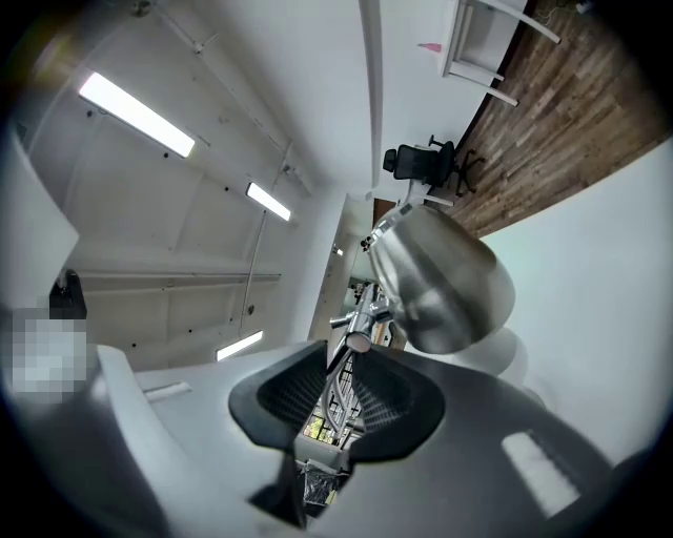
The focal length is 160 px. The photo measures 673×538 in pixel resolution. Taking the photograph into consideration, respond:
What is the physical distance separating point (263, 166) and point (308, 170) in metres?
1.377

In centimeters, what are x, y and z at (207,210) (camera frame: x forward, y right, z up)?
(188.9, -199.6, 82.4)

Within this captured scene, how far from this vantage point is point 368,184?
368.4 cm

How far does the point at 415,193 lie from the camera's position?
7.325ft

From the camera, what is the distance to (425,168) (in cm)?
183.0

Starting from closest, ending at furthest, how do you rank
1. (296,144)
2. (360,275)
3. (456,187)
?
1. (456,187)
2. (296,144)
3. (360,275)

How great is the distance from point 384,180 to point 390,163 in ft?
4.958

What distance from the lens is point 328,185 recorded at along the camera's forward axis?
419.5 cm

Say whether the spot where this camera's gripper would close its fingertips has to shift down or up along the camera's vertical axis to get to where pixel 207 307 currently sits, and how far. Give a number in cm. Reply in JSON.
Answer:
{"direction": "down", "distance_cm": 73.4}

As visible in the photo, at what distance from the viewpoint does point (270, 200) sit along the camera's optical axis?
2351 mm

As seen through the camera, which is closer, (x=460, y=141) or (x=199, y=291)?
(x=460, y=141)

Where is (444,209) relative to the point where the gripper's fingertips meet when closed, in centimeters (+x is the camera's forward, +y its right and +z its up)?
(227.2, 180.6, 102.5)

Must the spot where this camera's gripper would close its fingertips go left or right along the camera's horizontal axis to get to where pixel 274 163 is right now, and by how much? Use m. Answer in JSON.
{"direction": "left", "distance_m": 1.316}

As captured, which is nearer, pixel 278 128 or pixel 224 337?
pixel 278 128

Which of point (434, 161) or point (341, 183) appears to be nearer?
point (434, 161)

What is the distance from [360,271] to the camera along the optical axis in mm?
5323

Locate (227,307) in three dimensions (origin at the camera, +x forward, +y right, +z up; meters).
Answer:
(2.908, -2.422, -0.900)

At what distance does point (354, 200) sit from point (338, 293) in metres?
3.146

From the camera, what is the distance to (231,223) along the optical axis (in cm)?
241.4

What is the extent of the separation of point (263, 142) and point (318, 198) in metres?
2.155

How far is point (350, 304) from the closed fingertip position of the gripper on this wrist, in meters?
5.267

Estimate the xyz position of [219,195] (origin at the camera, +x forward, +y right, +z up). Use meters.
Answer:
(1.981, -1.885, 1.081)

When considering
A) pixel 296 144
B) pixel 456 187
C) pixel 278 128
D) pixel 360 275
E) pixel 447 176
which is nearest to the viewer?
pixel 447 176

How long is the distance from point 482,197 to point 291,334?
496.3cm

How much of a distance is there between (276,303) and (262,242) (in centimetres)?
189.4

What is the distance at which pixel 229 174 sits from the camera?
77.92 inches

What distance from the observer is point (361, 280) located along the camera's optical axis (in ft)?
17.410
